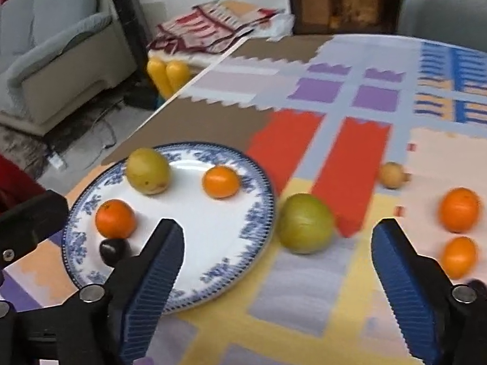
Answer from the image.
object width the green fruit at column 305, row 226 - 0.045 m
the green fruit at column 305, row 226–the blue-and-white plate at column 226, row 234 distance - 0.077 m
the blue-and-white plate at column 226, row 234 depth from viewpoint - 0.292 m
